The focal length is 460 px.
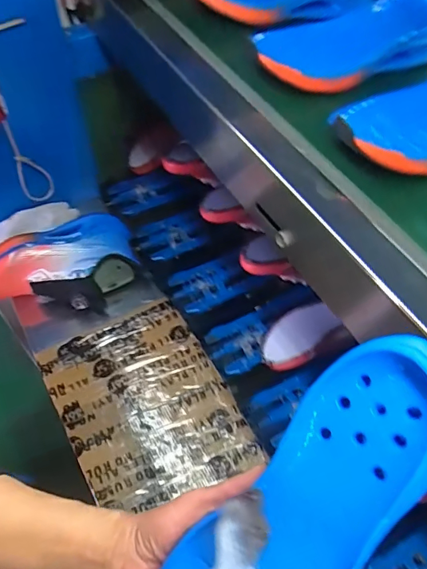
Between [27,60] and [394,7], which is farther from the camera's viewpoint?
[27,60]

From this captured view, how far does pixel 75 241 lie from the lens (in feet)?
2.498

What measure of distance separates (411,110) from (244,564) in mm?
417

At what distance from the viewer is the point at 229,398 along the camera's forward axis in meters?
0.686

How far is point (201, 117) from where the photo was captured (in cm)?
92.9

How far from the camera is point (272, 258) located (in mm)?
761

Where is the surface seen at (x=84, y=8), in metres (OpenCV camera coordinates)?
(-0.188, -0.398, 0.697)

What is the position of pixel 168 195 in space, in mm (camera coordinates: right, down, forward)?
(-97, -186, 990)

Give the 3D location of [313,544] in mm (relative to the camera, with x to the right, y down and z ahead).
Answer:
(59, 154, 259)

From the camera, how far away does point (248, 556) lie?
25.9 centimetres

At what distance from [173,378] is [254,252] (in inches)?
9.67

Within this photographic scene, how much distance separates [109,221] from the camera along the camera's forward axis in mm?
795

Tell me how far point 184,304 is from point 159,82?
0.386 metres

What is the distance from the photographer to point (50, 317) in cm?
80.5

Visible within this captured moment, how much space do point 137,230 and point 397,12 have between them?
0.555 metres

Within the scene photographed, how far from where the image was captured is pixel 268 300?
2.750 feet

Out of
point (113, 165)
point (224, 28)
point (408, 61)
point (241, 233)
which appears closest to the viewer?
point (408, 61)

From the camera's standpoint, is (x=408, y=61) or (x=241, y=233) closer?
(x=408, y=61)

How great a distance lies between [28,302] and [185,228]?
0.329 metres

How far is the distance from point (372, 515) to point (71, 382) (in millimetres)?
539

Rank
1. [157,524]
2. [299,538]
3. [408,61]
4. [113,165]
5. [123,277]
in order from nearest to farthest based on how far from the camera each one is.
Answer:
[299,538], [157,524], [408,61], [123,277], [113,165]

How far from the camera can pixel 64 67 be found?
744 mm

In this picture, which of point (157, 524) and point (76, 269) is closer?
point (157, 524)
